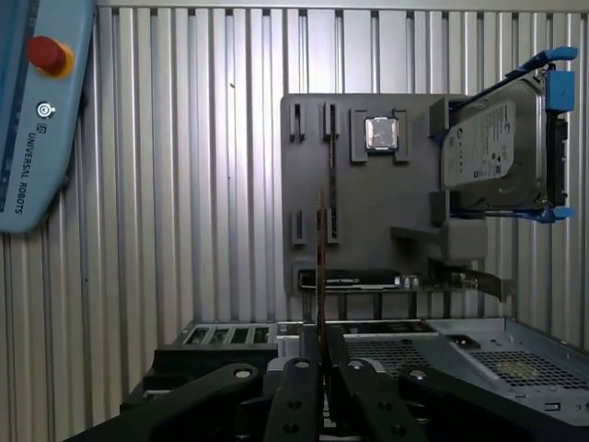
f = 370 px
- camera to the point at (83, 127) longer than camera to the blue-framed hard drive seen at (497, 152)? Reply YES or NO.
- YES
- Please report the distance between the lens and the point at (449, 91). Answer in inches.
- 15.7 inches
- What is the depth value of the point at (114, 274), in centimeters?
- 38.6 centimeters
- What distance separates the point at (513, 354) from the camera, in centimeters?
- 33.6 centimeters
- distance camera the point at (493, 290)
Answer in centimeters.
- 29.2 centimeters
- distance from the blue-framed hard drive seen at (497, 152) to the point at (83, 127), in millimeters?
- 401 millimeters
